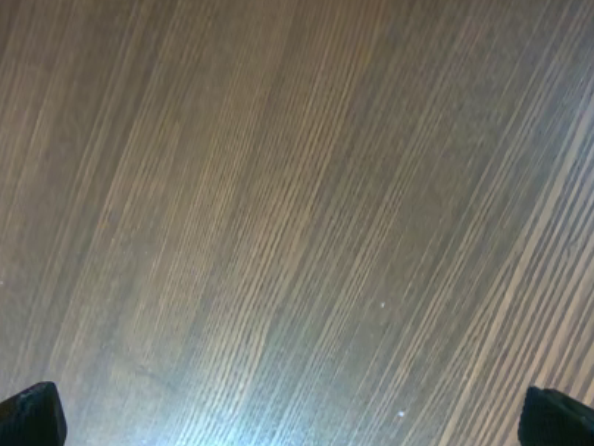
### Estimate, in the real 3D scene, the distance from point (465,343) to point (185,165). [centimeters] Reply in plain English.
The Euclidean distance from point (465,343) to point (185,165) measures 20.6cm.

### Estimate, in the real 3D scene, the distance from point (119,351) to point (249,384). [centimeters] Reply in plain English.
The Euclidean distance from point (119,351) to point (249,384) measures 9.7cm.

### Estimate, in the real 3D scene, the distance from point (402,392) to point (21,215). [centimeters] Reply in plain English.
The Euclidean distance from point (402,392) to point (21,215) measures 29.3cm.

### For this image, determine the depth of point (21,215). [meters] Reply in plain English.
In this image, the depth of point (21,215) is roughly 0.350m.

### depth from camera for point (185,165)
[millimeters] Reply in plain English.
From the lens, point (185,165) is about 316mm away.

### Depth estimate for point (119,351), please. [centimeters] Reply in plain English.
Along the camera's viewing axis, point (119,351) is 33.3cm out.

